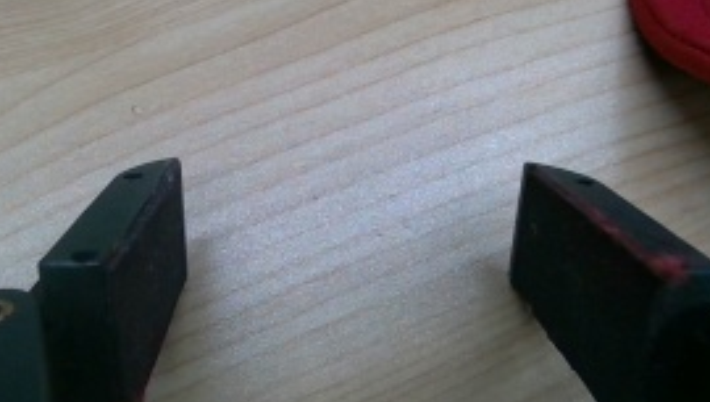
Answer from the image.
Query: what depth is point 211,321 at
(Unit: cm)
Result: Approximately 10.1 cm.
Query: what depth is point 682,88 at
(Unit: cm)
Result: Approximately 13.6 cm.
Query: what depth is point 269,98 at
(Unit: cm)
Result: Approximately 12.4 cm.
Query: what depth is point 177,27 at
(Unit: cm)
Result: Approximately 13.1 cm.
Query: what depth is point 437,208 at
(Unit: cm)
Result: Approximately 11.6 cm.
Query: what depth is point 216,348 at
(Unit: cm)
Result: Approximately 9.9 cm.
